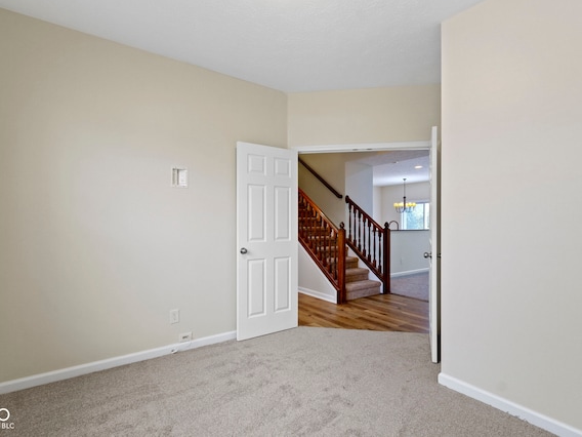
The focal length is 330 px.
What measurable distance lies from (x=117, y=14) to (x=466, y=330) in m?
3.31

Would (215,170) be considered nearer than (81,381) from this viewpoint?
No

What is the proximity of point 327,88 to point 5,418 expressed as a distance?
149 inches

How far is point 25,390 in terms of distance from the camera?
2.32 meters

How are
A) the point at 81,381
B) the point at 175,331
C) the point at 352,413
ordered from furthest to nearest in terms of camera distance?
the point at 175,331 > the point at 81,381 > the point at 352,413

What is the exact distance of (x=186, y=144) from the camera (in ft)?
10.1

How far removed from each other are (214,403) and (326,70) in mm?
2964

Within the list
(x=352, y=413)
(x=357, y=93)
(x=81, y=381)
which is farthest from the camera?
(x=357, y=93)

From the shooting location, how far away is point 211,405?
6.97 feet

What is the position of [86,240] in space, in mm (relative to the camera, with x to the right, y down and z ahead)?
(-1598, 172, 2584)

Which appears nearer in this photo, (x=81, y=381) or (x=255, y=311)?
(x=81, y=381)

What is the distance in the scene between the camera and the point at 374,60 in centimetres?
295

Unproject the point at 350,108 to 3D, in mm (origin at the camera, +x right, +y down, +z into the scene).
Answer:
(672, -1233, 3651)

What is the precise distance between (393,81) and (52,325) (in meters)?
3.74

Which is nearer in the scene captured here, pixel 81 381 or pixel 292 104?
pixel 81 381

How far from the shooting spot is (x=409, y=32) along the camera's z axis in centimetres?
251

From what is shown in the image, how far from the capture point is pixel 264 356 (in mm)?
2920

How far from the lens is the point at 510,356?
79.5 inches

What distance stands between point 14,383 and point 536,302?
11.3 ft

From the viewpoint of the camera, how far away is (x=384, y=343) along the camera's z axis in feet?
10.7

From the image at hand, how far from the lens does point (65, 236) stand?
2497 millimetres

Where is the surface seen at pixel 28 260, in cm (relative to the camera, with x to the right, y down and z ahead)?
(-188, 30, 237)

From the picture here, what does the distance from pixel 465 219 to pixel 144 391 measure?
8.36 ft
